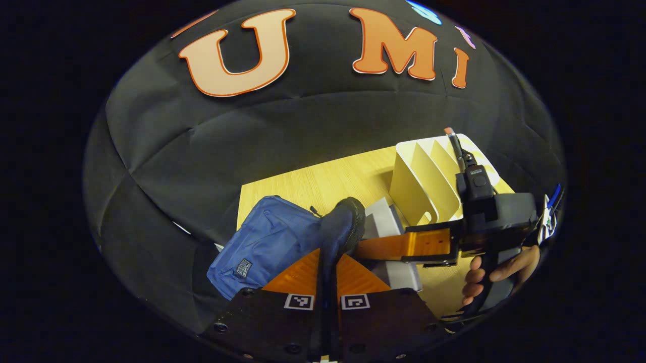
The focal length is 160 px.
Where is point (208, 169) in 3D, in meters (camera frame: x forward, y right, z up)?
(0.495, -0.425, 0.071)

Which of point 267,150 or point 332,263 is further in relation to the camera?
point 267,150

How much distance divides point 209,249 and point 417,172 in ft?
2.998

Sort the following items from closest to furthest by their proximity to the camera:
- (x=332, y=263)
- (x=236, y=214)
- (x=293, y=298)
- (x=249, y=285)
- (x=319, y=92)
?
(x=293, y=298) → (x=332, y=263) → (x=249, y=285) → (x=319, y=92) → (x=236, y=214)

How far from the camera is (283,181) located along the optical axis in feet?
2.103

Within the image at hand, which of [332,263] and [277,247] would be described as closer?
[332,263]

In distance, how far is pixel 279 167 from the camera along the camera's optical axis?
634 millimetres

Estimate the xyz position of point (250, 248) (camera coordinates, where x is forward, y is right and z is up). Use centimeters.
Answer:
(32.2, -16.7, -16.5)

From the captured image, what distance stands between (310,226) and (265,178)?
1.314ft

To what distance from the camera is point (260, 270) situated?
283mm

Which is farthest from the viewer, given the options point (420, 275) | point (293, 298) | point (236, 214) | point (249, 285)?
point (236, 214)

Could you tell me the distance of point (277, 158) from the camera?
0.593m

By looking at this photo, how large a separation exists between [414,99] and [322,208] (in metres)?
0.595

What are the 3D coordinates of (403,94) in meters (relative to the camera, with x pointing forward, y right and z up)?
(0.444, 0.298, 0.384)

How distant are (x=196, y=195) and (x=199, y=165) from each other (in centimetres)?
14.8

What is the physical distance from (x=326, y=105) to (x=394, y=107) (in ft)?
0.880

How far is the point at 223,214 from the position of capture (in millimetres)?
615

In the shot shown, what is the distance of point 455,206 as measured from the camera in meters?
0.298

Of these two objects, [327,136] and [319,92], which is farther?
[327,136]

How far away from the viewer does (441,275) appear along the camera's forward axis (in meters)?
0.272

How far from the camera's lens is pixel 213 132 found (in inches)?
15.96

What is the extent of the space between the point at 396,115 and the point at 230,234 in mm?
959

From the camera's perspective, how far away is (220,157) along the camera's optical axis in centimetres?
48.5
